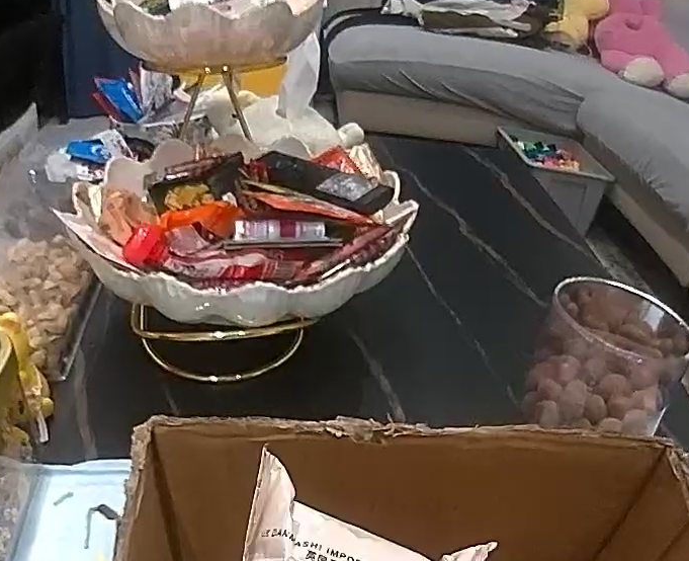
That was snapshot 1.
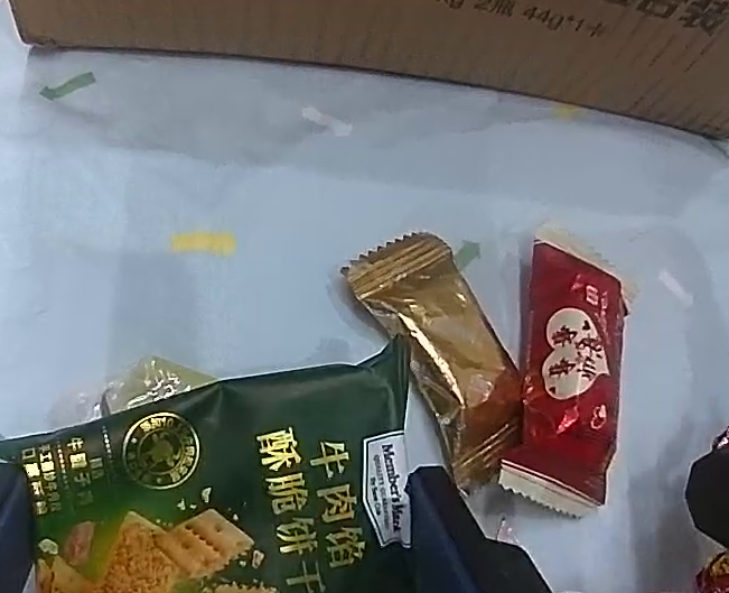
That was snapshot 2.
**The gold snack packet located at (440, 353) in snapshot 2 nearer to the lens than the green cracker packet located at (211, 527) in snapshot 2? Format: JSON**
{"result": false}

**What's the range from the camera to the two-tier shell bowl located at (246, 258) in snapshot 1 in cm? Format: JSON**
{"result_cm": 44.2}

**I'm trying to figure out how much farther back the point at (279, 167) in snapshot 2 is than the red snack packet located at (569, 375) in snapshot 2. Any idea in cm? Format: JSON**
{"result_cm": 2.3}

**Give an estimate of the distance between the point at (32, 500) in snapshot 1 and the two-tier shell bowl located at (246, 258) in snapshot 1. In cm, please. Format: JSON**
{"result_cm": 22.3}

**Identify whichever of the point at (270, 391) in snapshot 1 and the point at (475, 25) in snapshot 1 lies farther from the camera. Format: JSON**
{"result": "point at (475, 25) in snapshot 1"}

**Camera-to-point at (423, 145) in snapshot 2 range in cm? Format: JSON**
{"result_cm": 18.3}

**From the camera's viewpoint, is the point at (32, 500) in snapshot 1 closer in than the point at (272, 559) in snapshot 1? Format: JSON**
{"result": false}

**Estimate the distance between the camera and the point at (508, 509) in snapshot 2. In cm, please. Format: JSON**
{"result_cm": 15.3}

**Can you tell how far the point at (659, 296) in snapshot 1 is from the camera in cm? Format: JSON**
{"result_cm": 150.3}

